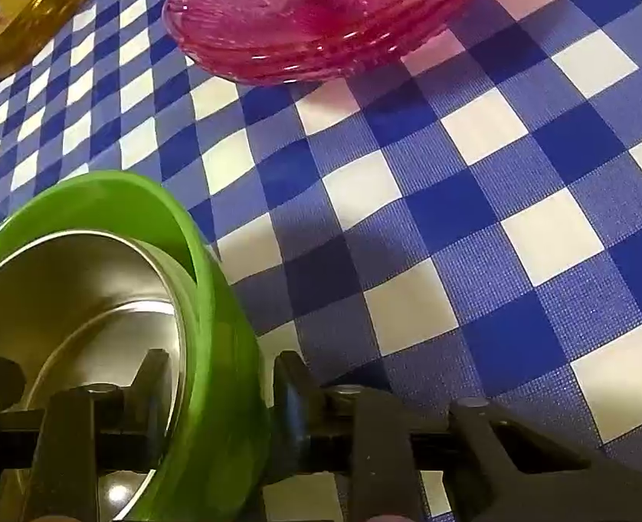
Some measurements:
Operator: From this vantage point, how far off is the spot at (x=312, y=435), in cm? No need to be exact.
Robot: Close to 10 centimetres.
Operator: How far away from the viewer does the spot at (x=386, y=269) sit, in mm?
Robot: Roughly 209 millimetres.
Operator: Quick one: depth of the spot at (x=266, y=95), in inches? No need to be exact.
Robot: Roughly 11 inches.
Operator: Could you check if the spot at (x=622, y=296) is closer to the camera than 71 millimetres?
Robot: nope
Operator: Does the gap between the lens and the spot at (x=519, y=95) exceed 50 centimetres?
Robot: nope
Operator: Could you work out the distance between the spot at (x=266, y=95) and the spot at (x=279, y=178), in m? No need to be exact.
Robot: Estimated: 0.06 metres.
